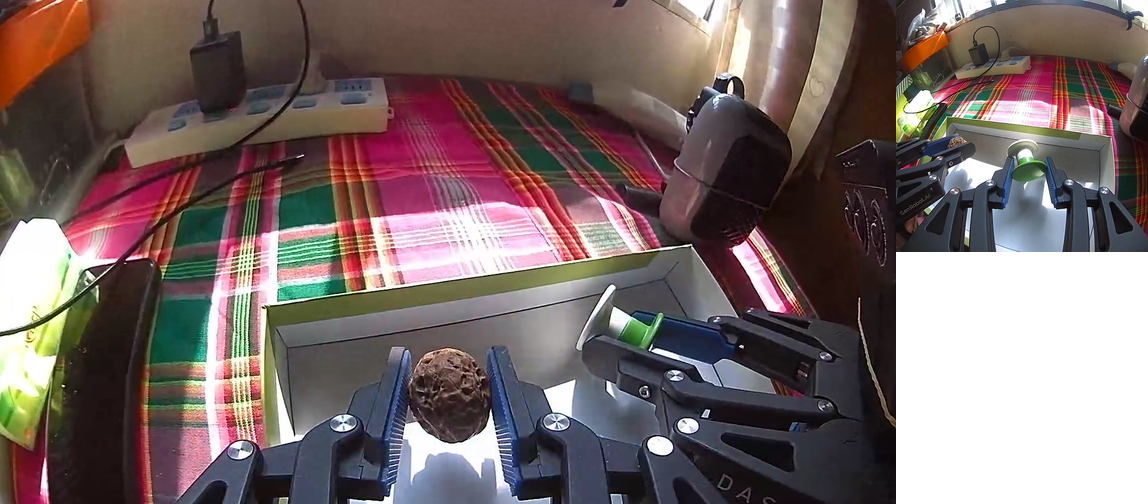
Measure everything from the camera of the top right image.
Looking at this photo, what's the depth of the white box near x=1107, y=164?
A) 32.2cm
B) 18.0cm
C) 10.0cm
C
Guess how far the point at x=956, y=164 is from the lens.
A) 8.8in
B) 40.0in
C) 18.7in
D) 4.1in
D
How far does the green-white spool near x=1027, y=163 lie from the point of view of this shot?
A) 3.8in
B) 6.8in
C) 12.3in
A
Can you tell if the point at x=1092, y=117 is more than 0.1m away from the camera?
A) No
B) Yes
B
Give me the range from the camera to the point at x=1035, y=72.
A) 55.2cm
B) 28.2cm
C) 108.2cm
B
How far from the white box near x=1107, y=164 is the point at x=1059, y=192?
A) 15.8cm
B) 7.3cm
B
